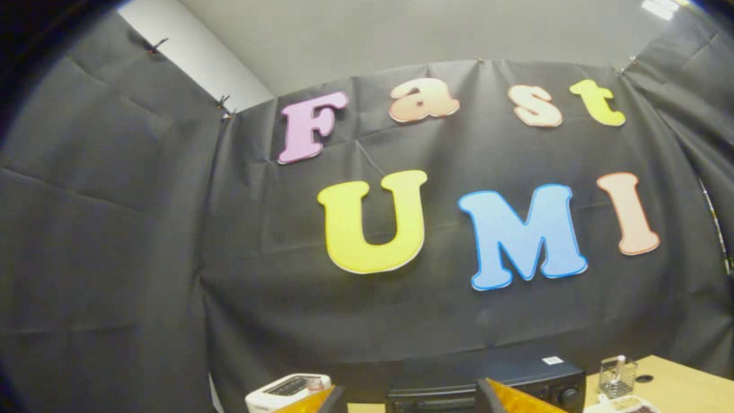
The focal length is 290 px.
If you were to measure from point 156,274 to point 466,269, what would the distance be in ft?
3.19

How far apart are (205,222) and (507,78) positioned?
54.26 inches

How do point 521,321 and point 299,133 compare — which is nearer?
point 521,321

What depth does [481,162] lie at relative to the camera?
34.16 inches

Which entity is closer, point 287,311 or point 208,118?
point 287,311

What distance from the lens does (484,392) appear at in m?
0.10

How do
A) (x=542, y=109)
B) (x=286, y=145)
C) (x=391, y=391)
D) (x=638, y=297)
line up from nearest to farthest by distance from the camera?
1. (x=391, y=391)
2. (x=638, y=297)
3. (x=542, y=109)
4. (x=286, y=145)

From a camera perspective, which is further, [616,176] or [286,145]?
[286,145]

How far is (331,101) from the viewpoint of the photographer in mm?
1179

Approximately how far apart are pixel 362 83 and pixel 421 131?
0.45 metres

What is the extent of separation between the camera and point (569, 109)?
0.87 metres

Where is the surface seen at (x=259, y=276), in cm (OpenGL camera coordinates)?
(-36.9, -25.2, -89.3)

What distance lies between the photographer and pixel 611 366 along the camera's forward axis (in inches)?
15.23

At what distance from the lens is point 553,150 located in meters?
0.82

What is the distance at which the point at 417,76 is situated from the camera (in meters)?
1.12

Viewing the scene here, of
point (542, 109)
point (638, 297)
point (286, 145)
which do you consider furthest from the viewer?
point (286, 145)

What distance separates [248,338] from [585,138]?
1444 millimetres

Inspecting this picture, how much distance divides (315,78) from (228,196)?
199.3 cm

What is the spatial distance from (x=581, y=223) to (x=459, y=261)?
41.3 cm

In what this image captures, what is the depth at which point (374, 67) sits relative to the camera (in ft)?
7.82

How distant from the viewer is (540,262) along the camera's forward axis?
0.69 m

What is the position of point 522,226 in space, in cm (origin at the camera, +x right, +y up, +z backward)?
(44.7, -5.2, -74.5)

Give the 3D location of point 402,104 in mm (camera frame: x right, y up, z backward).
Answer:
(122, 457, -1057)
